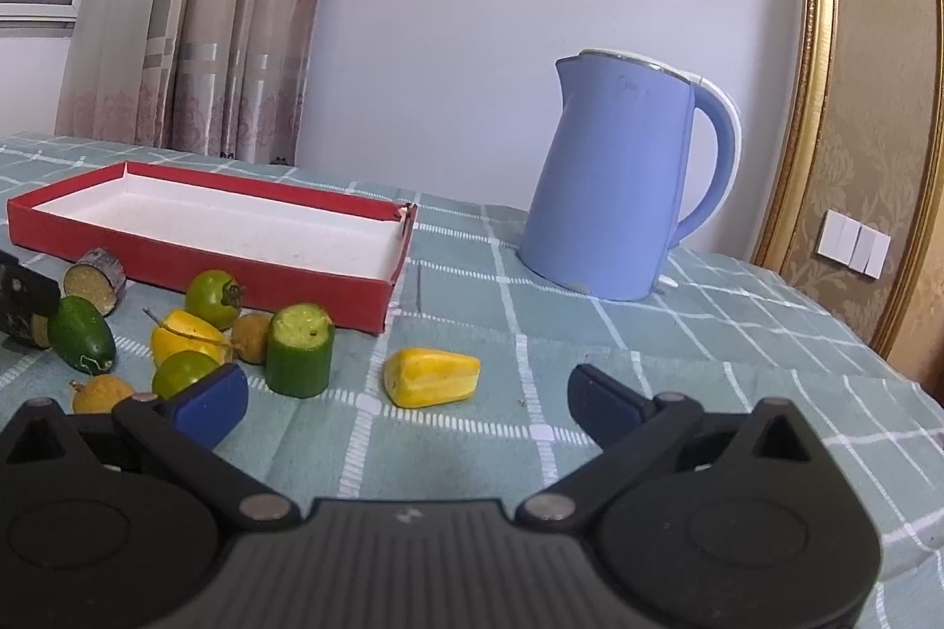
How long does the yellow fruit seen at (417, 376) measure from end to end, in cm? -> 5.0 cm
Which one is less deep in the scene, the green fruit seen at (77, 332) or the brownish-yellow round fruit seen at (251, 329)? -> the green fruit
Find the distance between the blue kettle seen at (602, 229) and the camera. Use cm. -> 42.3 cm
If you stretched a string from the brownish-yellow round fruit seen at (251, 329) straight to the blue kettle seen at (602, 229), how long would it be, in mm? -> 324 mm
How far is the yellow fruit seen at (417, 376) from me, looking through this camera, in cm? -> 23.0 cm
